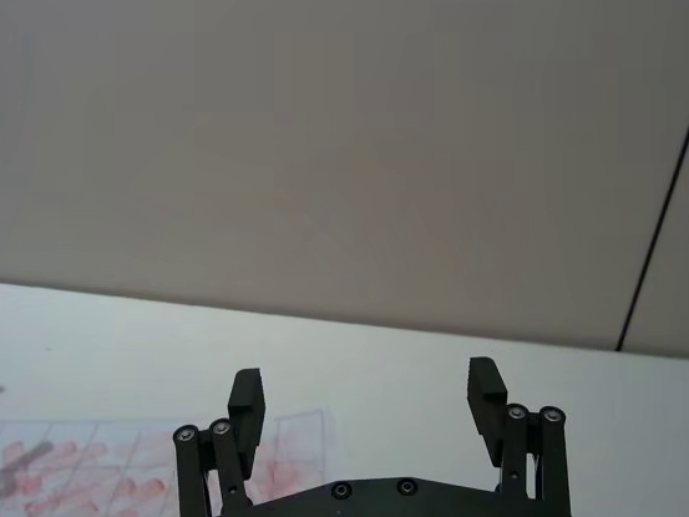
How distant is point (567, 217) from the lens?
398 mm

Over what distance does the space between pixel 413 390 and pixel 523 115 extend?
0.748 ft

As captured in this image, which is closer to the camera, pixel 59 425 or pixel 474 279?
pixel 59 425

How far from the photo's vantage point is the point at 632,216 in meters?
0.39

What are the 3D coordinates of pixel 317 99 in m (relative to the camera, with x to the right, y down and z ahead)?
(-0.021, -0.124, 0.381)

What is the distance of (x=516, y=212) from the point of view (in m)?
0.40

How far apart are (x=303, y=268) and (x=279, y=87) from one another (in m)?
0.16

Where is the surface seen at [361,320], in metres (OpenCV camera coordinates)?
(0.017, 0.059, 0.465)

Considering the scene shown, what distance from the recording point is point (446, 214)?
409mm

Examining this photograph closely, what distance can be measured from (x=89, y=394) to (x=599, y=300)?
0.43 m

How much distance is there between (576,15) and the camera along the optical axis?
0.34 meters

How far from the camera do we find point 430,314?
0.46 meters

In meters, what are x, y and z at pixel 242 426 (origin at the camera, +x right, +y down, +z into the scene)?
(-0.031, 0.051, 0.149)

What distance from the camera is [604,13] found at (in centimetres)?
33.2

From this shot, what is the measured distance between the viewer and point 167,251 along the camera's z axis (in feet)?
1.49

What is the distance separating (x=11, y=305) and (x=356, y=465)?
13.70 inches

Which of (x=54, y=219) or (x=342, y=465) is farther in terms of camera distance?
(x=54, y=219)

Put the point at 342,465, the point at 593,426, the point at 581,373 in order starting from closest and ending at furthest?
the point at 342,465, the point at 593,426, the point at 581,373

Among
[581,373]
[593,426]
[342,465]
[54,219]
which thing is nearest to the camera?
[342,465]

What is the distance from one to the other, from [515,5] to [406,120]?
0.357ft

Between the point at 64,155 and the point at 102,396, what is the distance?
0.704 feet

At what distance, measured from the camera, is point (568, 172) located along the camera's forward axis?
0.38 meters

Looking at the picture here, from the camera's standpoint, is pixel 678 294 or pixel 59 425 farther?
pixel 678 294
